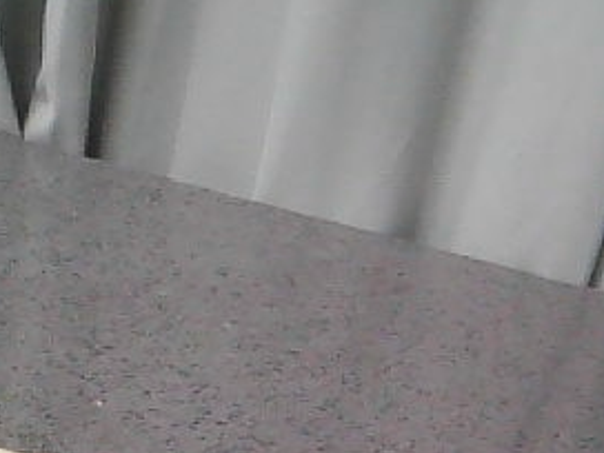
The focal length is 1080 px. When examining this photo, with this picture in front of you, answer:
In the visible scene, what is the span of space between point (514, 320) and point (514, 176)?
0.341ft

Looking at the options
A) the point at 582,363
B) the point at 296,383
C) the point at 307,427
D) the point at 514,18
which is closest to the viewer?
the point at 307,427

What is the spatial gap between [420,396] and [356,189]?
0.201 m

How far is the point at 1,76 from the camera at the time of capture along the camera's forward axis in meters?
0.709

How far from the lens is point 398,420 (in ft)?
1.726

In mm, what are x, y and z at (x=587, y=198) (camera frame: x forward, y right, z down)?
(686, 182, -18)

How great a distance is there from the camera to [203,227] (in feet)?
2.199

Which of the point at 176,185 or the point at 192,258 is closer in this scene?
the point at 192,258

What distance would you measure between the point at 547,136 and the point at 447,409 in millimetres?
219

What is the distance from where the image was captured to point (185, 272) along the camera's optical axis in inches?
24.21

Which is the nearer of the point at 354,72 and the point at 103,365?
the point at 103,365

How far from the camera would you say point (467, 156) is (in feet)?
2.322

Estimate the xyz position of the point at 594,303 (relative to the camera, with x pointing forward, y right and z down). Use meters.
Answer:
(0.691, 0.189, 0.049)

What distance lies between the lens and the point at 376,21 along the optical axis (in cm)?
66.8

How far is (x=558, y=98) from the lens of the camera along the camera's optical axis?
2.197ft

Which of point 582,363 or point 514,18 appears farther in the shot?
point 514,18

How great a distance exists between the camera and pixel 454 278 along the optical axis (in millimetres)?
681

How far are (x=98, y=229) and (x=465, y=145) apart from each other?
0.783 feet

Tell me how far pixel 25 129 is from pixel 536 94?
32.8 centimetres

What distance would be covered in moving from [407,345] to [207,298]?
112mm

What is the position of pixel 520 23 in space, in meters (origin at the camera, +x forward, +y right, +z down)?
(0.661, 0.133, -0.123)

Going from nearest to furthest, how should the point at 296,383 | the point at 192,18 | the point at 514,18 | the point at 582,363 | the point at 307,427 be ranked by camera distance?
the point at 307,427 → the point at 296,383 → the point at 582,363 → the point at 514,18 → the point at 192,18

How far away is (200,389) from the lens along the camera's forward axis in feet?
1.692
